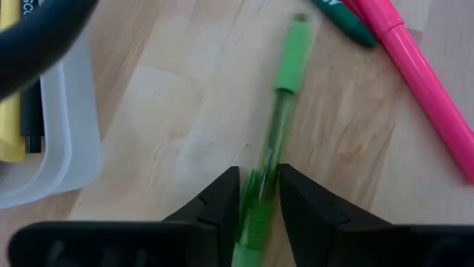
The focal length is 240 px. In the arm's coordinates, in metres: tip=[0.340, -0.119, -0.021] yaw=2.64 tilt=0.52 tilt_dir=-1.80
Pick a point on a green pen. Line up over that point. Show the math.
Green pen: pixel (257, 196)
Going straight down, the gripper lands at: (260, 177)
Error right in the image ≈ -0.001 m
Error up in the image ≈ -0.006 m
Image right, in the arm's axes = (cos(yaw), sin(yaw)) = (cos(2.64), sin(2.64)) = (-0.877, 0.481)
Image up, in the arm's axes = (-sin(yaw), cos(yaw)) = (-0.481, -0.877)
Move = error right * image right + error up * image up = -0.001 * (-0.877, 0.481) + (-0.006) * (-0.481, -0.877) = (0.004, 0.005) m
Target = tip + move = (0.340, -0.119) + (0.004, 0.005) = (0.344, -0.114) m
Length of the move = sqrt(0.004^2 + 0.005^2) = 0.006 m
Lined up before the move (within 0.02 m)? 0.006 < 0.02, so yes
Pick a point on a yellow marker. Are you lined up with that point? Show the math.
Yellow marker: pixel (12, 140)
Going straight down, the gripper lands at: (260, 177)
Error right in the image ≈ -0.111 m
Error up in the image ≈ 0.018 m
Image right, in the arm's axes = (cos(yaw), sin(yaw)) = (cos(2.64), sin(2.64)) = (-0.877, 0.481)
Image up, in the arm's axes = (-sin(yaw), cos(yaw)) = (-0.481, -0.877)
Move = error right * image right + error up * image up = -0.111 * (-0.877, 0.481) + 0.018 * (-0.481, -0.877) = (0.089, -0.069) m
Target = tip + move = (0.340, -0.119) + (0.089, -0.069) = (0.429, -0.188) m
Length of the move = sqrt(0.089^2 + (-0.069)^2) = 0.113 m
Lined up (within 0.02 m)? 0.113 >= 0.02, so no
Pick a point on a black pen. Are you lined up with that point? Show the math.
Black pen: pixel (32, 125)
Going straight down, the gripper lands at: (260, 177)
Error right in the image ≈ -0.103 m
Error up in the image ≈ 0.025 m
Image right, in the arm's axes = (cos(yaw), sin(yaw)) = (cos(2.64), sin(2.64)) = (-0.877, 0.481)
Image up, in the arm's axes = (-sin(yaw), cos(yaw)) = (-0.481, -0.877)
Move = error right * image right + error up * image up = -0.103 * (-0.877, 0.481) + 0.025 * (-0.481, -0.877) = (0.078, -0.071) m
Target = tip + move = (0.340, -0.119) + (0.078, -0.071) = (0.418, -0.190) m
Length of the move = sqrt(0.078^2 + (-0.071)^2) = 0.105 m
Lined up (within 0.02 m)? 0.105 >= 0.02, so no
